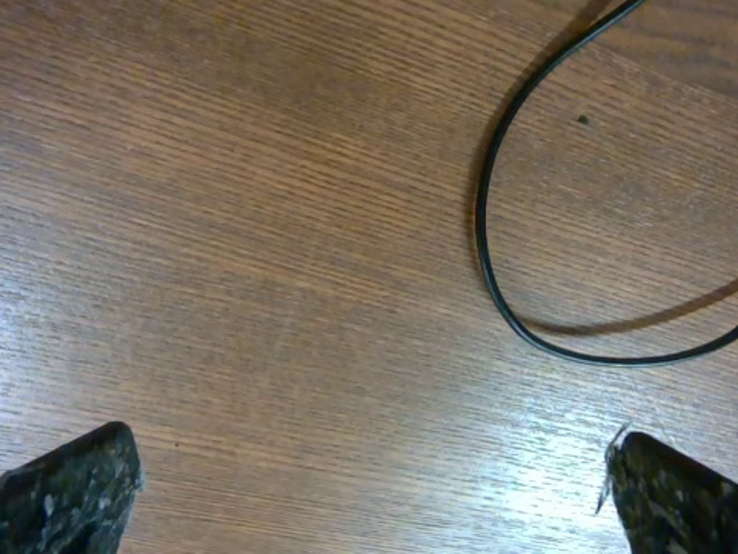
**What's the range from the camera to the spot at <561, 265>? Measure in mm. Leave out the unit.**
172

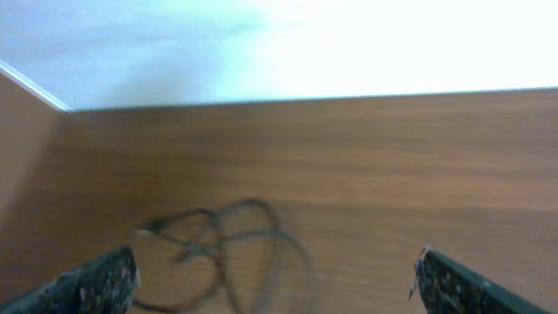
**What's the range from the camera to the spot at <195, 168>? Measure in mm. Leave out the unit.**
406

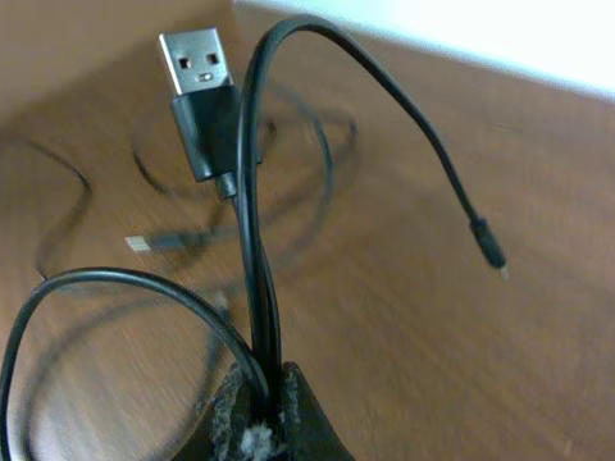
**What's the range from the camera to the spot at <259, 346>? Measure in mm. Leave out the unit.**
95

